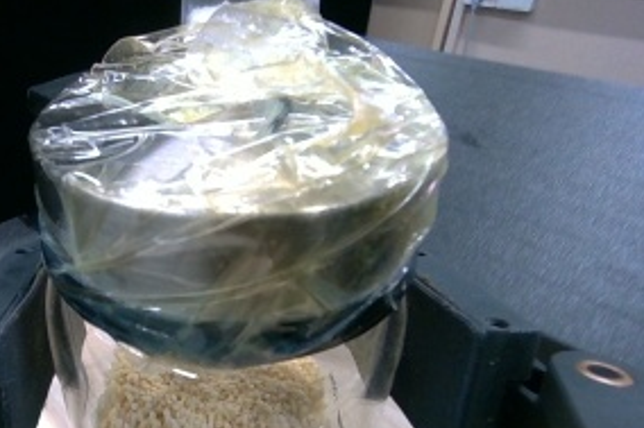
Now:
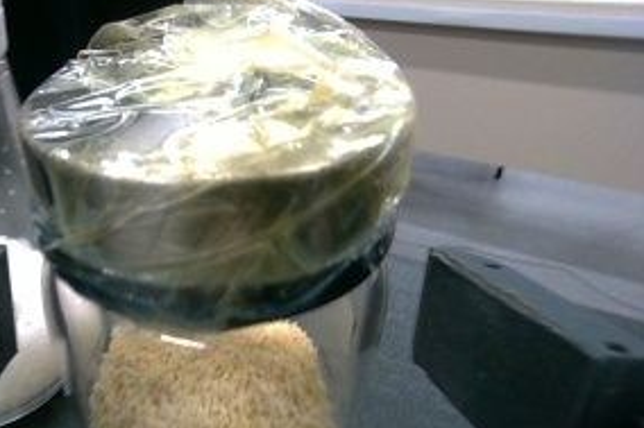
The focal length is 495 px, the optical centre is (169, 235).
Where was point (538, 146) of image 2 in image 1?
out of view
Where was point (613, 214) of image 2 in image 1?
out of view
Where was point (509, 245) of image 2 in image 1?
out of view
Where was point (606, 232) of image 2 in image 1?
out of view
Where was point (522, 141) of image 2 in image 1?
out of view
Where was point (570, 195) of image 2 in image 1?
out of view
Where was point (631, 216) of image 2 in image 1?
out of view
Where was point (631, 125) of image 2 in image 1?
out of view
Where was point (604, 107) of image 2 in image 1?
out of view
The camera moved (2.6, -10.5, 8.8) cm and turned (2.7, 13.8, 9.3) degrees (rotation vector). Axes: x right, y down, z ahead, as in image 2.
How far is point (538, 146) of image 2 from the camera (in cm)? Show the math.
Match in image 1: out of view, so can't triangulate
Estimated depth ≈ 124.7 cm
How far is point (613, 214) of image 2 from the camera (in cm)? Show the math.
Match in image 1: out of view, so can't triangulate
Estimated depth ≈ 169.0 cm
